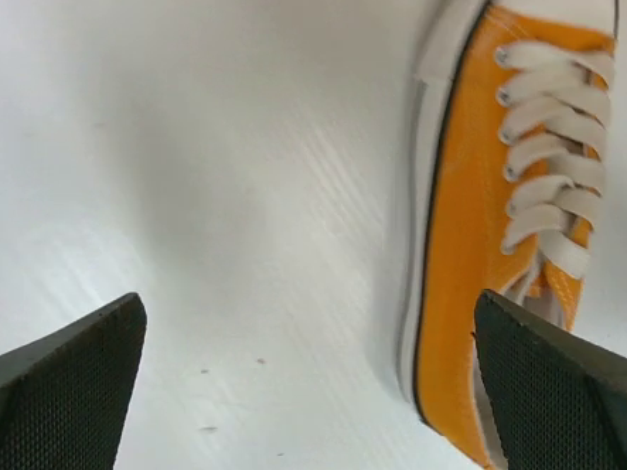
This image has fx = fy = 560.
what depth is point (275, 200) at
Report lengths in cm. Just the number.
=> 26.8
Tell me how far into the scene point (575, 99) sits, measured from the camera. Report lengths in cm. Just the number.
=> 23.8
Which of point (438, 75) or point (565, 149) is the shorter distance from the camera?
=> point (565, 149)
